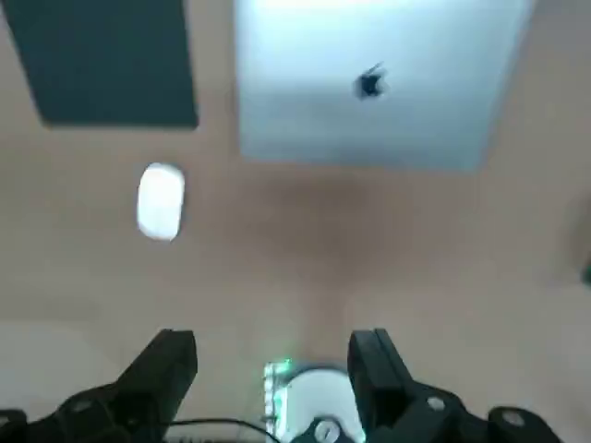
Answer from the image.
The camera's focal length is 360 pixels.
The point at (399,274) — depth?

Maybe 55.2 cm.

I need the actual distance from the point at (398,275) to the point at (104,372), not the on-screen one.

Approximately 59.1 cm.

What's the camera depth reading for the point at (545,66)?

The point at (545,66) sits about 40.4 cm away.

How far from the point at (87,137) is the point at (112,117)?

About 4.8 cm, straight-line.

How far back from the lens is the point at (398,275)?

About 55.3 cm.

